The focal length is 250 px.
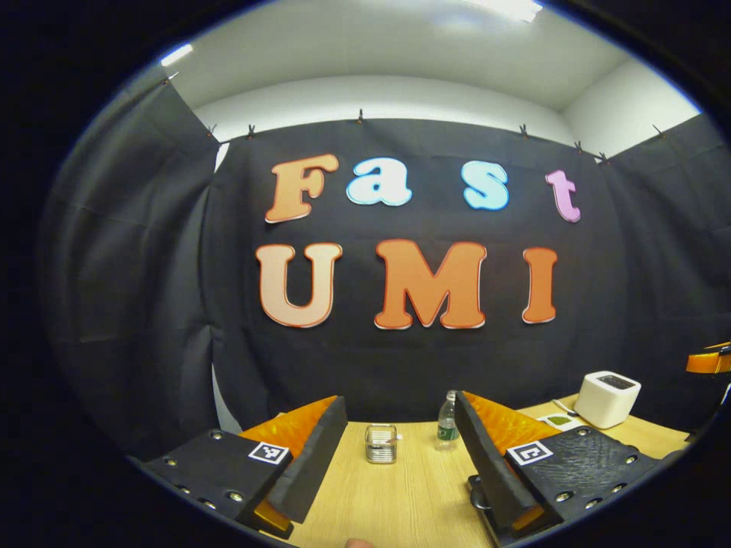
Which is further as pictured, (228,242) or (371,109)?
(371,109)

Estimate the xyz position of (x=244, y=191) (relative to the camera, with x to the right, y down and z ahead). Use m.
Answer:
(-0.510, -0.381, 0.864)

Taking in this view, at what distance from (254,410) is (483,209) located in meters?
1.27

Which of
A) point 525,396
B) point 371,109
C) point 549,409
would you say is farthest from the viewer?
point 371,109

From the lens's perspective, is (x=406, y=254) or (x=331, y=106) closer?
(x=406, y=254)

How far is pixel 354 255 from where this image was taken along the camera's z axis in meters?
0.80

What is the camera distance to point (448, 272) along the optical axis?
2.509 feet

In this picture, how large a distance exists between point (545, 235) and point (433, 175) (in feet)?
1.64

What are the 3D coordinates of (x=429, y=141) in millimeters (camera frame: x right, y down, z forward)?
(229, -590, 794)

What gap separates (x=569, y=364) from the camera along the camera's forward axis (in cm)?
68.8

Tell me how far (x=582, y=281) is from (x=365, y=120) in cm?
118.2

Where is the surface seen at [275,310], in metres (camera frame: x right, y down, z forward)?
(-0.327, 0.144, 0.828)

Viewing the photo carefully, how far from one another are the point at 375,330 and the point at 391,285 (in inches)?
7.08

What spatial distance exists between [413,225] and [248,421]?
3.593ft

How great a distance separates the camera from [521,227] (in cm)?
74.1

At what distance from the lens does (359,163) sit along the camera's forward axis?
81.7cm

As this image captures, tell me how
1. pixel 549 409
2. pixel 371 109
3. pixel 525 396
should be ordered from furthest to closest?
pixel 371 109
pixel 525 396
pixel 549 409

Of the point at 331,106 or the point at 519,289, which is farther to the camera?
the point at 331,106

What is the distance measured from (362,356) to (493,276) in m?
0.55

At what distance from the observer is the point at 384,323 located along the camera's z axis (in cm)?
78.8

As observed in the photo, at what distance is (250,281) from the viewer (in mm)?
845

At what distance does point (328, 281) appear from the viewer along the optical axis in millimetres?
809

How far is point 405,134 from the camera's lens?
815 mm
